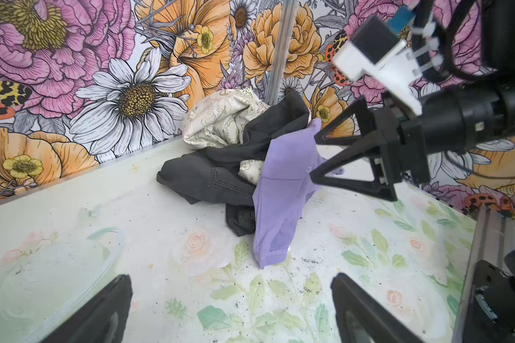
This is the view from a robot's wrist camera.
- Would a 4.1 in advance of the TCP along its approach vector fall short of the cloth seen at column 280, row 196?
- Yes
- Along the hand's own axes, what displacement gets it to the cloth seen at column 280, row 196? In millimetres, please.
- In the end effector's own frame, reaching the cloth seen at column 280, row 196 takes a move of 93 mm right, 128 mm down and 263 mm forward.
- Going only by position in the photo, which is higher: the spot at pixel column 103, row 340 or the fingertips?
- In the photo, the fingertips appear higher than the spot at pixel column 103, row 340.
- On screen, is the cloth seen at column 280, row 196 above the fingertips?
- Yes.
